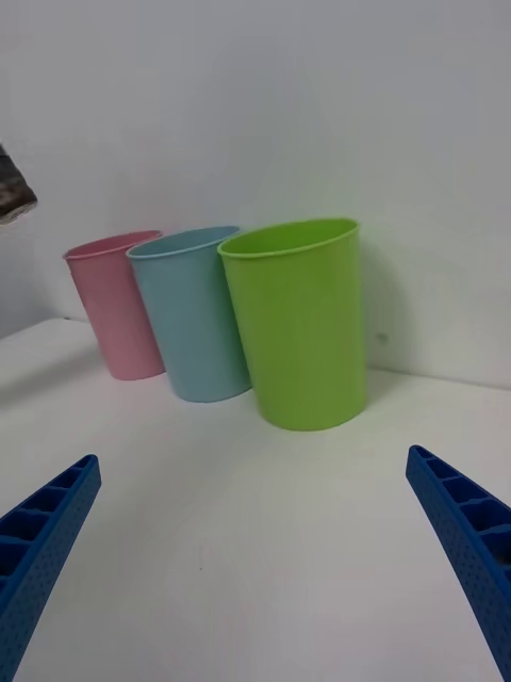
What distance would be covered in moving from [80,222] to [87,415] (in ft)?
1.479

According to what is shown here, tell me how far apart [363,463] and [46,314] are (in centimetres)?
103.2

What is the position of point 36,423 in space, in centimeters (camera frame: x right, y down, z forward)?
(-33.4, 12.4, 64.9)

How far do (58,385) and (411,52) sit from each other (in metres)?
0.722

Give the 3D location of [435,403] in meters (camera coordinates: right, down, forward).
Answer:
(0.225, 0.072, 0.509)

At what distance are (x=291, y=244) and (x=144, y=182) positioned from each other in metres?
0.317

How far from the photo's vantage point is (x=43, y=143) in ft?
2.752

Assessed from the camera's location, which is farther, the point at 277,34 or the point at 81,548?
the point at 277,34

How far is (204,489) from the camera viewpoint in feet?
1.477

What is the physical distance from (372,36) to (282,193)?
0.656ft

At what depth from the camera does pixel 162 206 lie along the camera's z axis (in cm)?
71.4

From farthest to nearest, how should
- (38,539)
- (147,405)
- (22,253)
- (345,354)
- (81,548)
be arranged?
(22,253), (147,405), (345,354), (81,548), (38,539)

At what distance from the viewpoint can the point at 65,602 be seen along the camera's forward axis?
0.359m

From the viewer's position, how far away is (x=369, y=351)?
2.004 ft

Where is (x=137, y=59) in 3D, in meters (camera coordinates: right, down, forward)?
(-0.168, -0.423, 0.614)

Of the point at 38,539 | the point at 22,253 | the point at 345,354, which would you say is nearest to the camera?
the point at 38,539

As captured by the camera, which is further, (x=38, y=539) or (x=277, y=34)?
(x=277, y=34)

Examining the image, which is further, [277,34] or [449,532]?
[277,34]

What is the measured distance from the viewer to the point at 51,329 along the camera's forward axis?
42.28 inches

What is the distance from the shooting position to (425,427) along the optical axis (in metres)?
0.472

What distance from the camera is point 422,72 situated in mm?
418

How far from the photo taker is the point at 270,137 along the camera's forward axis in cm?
54.7

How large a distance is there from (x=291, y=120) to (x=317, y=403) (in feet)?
1.151
